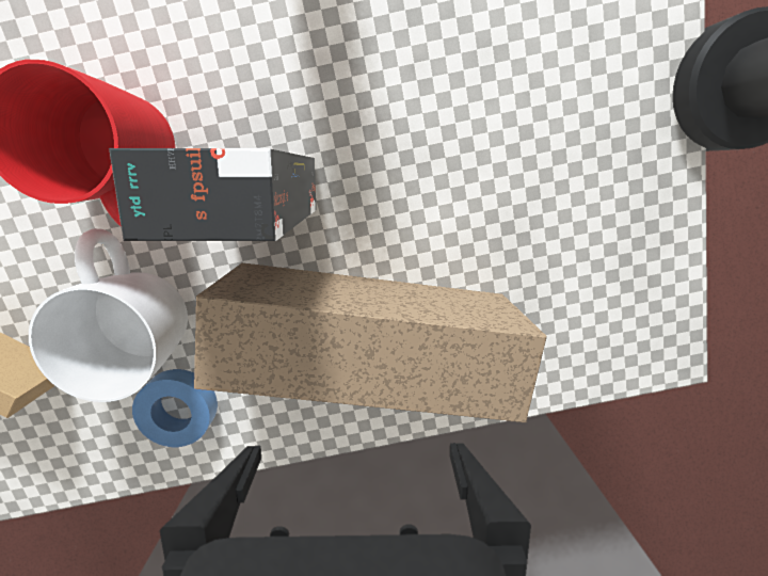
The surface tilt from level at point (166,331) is 87 degrees.
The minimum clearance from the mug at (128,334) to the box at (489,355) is 0.035 m.
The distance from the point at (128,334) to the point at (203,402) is 0.080 m.
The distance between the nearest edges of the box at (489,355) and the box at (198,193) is 0.040 m.
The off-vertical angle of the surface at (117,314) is 90 degrees.
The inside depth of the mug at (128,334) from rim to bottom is 0.060 m.
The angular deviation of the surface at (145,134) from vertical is 3 degrees.
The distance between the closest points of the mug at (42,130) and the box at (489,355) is 0.048 m.
